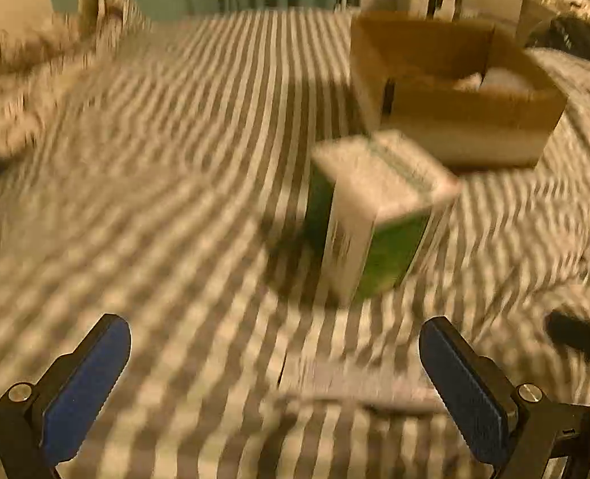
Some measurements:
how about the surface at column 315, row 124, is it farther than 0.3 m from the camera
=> yes
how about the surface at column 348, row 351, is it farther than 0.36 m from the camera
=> no
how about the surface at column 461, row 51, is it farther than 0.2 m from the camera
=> yes
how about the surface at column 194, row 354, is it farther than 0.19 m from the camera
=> no
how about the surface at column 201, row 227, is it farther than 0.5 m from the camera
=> no
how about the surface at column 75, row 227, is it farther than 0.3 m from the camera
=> no
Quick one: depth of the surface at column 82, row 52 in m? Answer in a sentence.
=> The surface at column 82, row 52 has a depth from the camera of 0.433 m.
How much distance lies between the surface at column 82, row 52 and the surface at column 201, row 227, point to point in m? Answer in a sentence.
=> Going straight from the surface at column 82, row 52 to the surface at column 201, row 227 covers 0.453 m.
